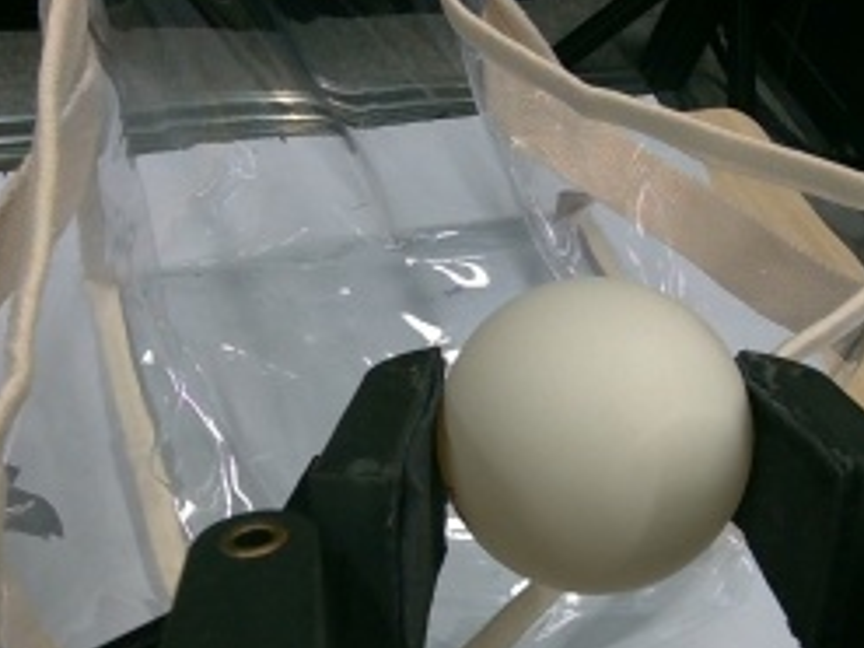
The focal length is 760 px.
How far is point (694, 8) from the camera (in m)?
1.38
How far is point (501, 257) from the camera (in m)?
0.40
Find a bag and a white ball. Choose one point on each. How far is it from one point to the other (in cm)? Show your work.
Bag: at (330, 162), depth: about 39.5 cm
White ball: at (596, 429), depth: about 8.1 cm
Difference in the image plane: about 15.7 cm
Depth difference = 39.5 - 8.1 = 31.4 cm
Total distance = sqrt(difference in the image plane^2 + depth difference^2) = sqrt(15.7^2 + 31.4^2) = 35.1 cm
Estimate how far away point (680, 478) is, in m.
0.08
